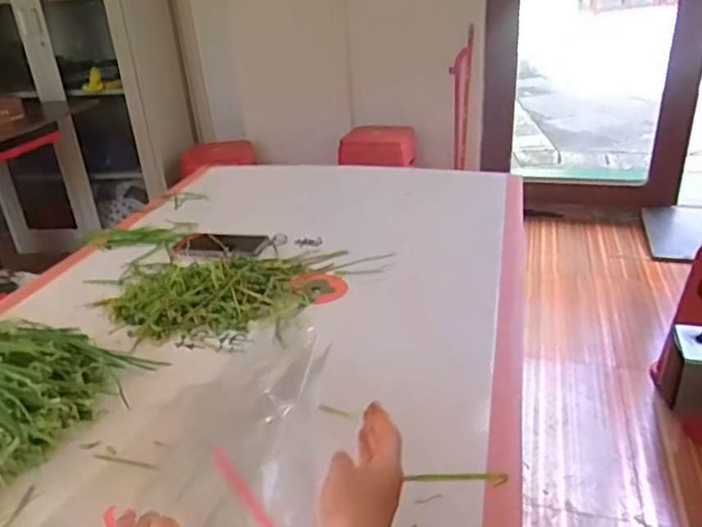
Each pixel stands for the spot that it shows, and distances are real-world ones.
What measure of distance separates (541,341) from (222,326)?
1566mm

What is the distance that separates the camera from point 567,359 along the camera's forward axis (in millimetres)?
2071

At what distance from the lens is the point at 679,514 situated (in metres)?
1.487

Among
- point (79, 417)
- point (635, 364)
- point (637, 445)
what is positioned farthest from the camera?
point (635, 364)

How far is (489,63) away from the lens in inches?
108.35

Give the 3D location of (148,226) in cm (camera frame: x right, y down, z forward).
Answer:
(-40.9, -7.4, 119.6)

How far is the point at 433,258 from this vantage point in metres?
1.360

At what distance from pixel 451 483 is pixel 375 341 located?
0.266 meters

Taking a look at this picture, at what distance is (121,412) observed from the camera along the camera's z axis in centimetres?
68.0

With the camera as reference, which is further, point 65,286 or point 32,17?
point 32,17

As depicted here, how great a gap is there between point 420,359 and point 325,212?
24.06 inches

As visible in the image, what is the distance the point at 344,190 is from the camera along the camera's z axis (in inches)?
56.11

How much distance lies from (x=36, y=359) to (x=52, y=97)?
7.701 ft

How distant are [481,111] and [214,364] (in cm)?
236.0

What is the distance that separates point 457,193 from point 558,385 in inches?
37.63

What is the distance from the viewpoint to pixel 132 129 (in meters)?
2.642

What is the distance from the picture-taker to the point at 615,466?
1.607 metres

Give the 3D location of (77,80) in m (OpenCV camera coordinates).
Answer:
(-1.211, -0.808, 2.619)

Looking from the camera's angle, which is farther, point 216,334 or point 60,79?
point 60,79

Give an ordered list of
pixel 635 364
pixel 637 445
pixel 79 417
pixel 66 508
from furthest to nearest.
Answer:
pixel 635 364 → pixel 637 445 → pixel 79 417 → pixel 66 508

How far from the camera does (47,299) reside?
0.954 meters

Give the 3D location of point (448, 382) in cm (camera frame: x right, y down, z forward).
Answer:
(13.5, 16.4, 82.1)
